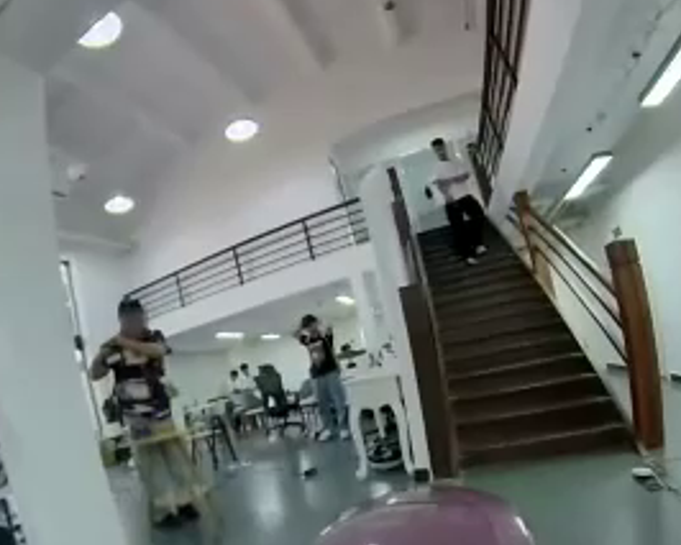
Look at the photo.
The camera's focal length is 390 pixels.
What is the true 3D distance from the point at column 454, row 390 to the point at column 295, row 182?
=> 5.54m.
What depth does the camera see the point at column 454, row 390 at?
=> 3.09m.
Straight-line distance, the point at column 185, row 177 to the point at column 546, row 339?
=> 7.34m.
